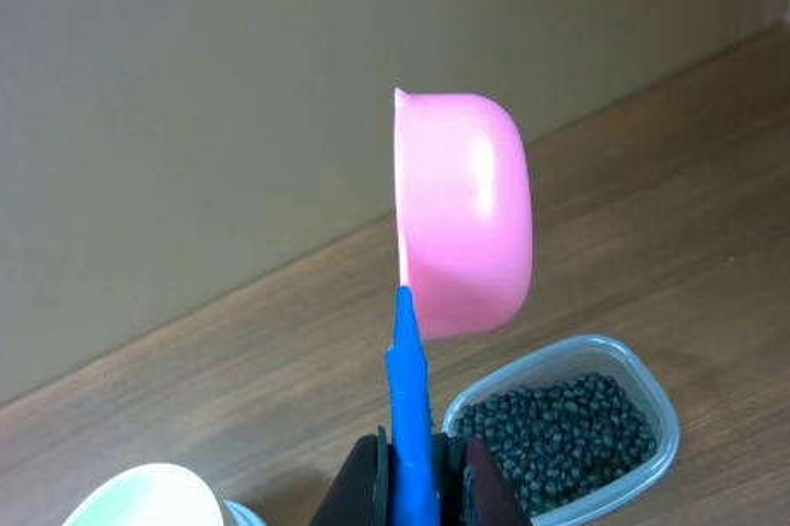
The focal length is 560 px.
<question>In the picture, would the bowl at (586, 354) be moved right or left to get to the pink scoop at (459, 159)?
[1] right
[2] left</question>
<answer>2</answer>
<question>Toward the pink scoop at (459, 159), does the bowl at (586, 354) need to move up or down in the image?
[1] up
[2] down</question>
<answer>1</answer>
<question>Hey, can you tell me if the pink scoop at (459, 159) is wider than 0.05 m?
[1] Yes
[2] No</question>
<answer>2</answer>
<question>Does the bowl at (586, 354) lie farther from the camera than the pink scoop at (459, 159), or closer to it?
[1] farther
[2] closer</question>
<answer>1</answer>
